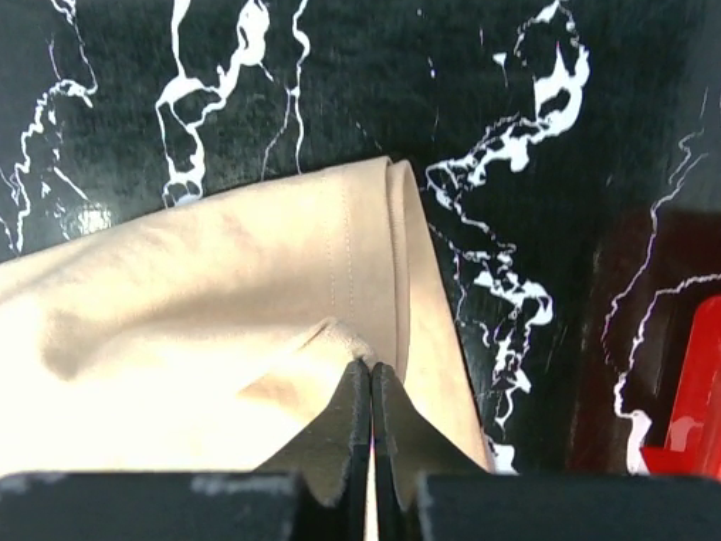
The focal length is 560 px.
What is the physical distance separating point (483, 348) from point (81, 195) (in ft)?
0.56

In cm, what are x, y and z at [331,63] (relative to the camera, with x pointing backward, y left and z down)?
(-19.5, 1.0, -7.1)

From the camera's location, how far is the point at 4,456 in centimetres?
22.9

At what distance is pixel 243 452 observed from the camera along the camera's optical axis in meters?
0.20

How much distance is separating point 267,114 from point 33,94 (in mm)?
96

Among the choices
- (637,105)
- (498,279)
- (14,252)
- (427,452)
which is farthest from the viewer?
(14,252)

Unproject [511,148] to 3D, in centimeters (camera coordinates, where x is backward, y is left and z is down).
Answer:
(-19.0, -5.1, -4.1)

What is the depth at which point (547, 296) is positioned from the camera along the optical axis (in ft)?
0.66

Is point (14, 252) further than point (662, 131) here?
Yes

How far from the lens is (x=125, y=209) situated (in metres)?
0.23

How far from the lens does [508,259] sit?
20.0cm

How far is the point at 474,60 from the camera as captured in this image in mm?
185

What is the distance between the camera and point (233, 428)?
20.1 centimetres

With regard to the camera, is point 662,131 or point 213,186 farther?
point 213,186

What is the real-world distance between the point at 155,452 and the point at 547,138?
18.4 centimetres

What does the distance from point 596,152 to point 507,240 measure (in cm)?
4.1

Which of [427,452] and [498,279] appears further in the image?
[498,279]

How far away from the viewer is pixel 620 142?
7.16 inches

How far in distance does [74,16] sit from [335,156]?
0.11m

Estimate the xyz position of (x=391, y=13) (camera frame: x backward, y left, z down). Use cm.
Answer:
(-18.7, -1.0, -8.4)

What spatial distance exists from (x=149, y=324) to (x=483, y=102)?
0.14 meters

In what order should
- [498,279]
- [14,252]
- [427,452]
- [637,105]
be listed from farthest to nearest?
[14,252]
[498,279]
[637,105]
[427,452]

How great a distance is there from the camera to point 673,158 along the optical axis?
0.590 ft
